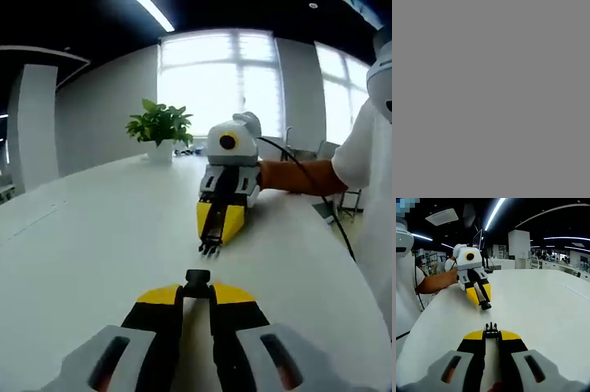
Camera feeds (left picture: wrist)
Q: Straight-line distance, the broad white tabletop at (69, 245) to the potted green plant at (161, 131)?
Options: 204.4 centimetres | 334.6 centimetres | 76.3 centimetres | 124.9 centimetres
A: 76.3 centimetres
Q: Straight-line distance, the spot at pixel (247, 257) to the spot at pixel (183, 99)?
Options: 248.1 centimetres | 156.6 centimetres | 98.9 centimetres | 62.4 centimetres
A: 248.1 centimetres
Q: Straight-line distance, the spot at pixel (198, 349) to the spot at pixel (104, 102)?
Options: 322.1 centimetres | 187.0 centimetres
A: 322.1 centimetres
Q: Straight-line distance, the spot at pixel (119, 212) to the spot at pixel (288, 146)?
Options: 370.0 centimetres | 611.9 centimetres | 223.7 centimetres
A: 223.7 centimetres
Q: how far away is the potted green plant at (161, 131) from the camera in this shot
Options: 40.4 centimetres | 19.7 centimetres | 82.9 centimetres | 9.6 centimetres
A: 82.9 centimetres
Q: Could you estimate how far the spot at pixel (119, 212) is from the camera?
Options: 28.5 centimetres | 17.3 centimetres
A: 28.5 centimetres
